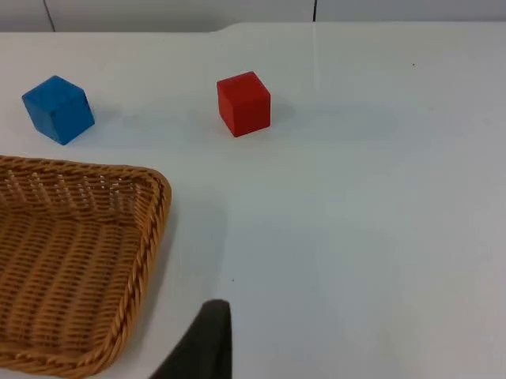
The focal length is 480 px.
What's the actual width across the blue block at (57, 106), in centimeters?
It measures about 7.0 cm.
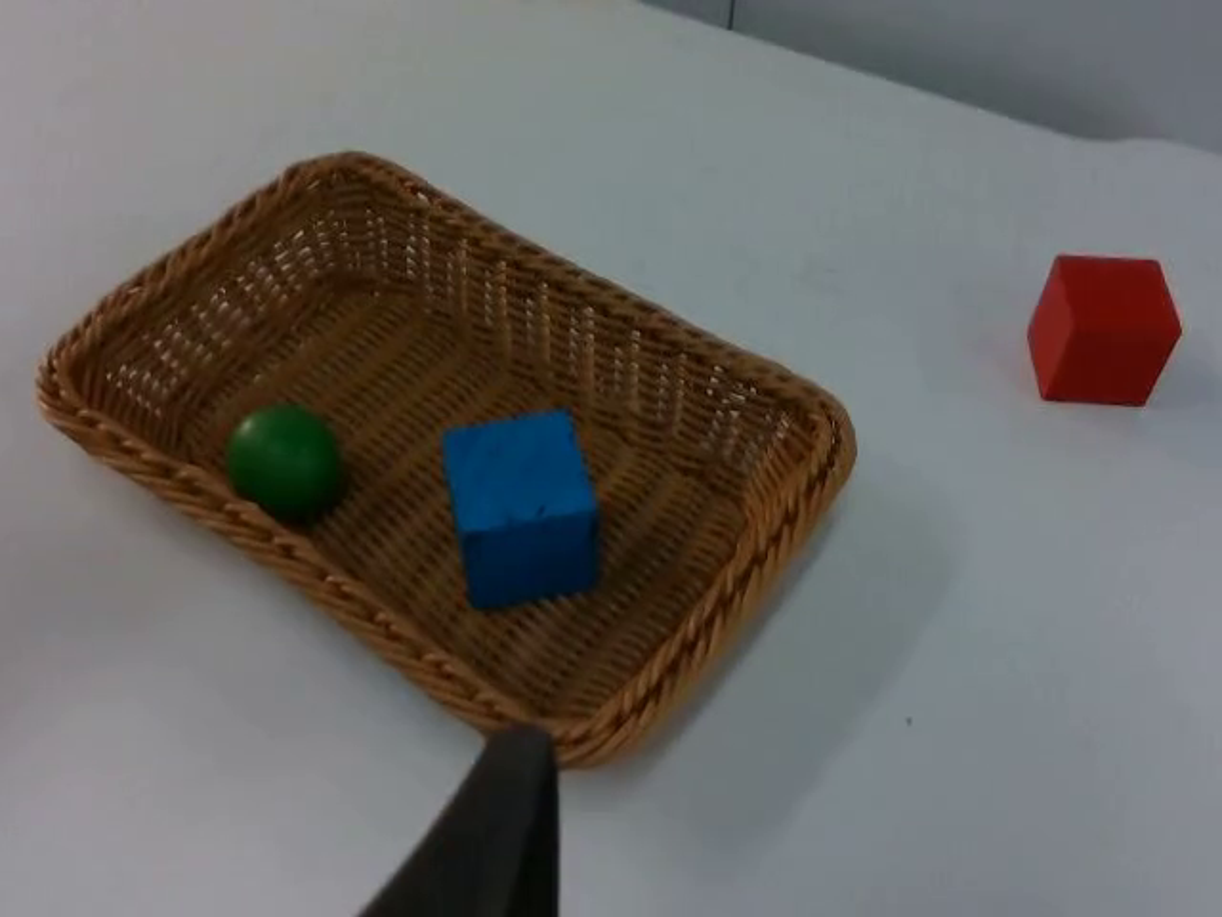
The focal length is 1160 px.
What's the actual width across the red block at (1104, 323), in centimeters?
It measures about 7.0 cm.
